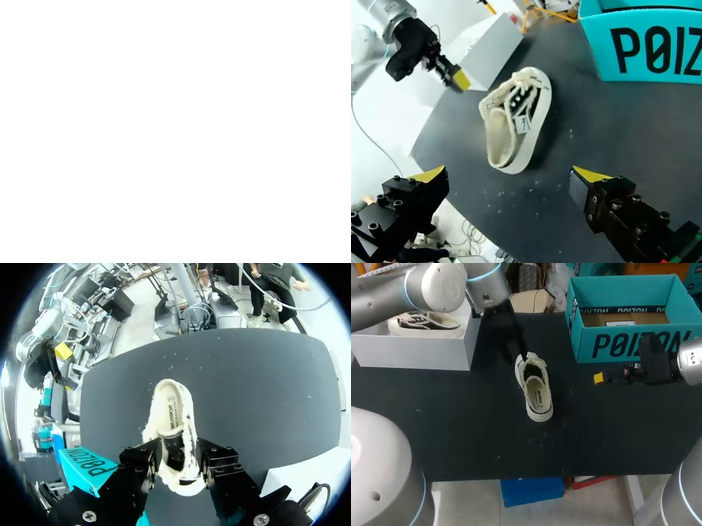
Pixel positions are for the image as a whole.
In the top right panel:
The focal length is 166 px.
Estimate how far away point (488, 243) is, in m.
0.89
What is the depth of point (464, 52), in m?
0.84
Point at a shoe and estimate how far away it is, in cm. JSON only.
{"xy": [513, 123], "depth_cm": 30.4}
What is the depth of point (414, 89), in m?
1.46
